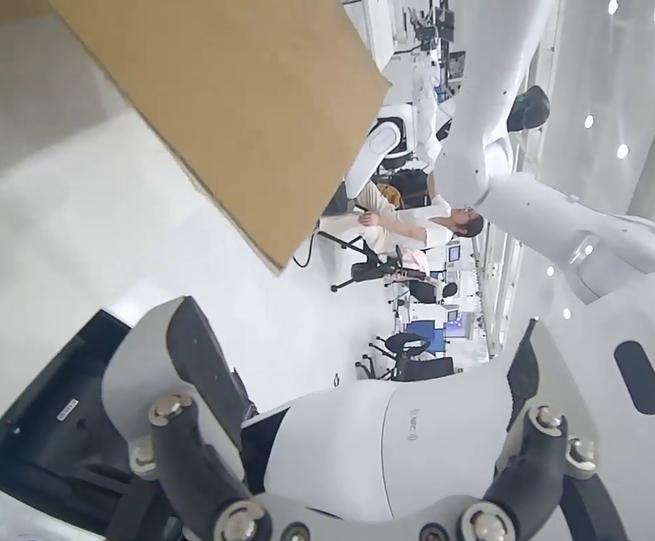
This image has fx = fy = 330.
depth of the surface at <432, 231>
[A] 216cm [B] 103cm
[A] 216cm

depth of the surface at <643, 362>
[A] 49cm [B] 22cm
[B] 22cm

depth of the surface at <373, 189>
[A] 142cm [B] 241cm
[B] 241cm

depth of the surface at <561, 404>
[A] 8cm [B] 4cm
[A] 8cm

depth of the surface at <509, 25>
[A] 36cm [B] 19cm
[A] 36cm

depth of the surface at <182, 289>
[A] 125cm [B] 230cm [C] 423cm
[A] 125cm

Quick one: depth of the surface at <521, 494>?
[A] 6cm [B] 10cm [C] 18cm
[A] 6cm

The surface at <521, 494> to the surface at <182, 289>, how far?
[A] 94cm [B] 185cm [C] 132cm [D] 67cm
[C] 132cm

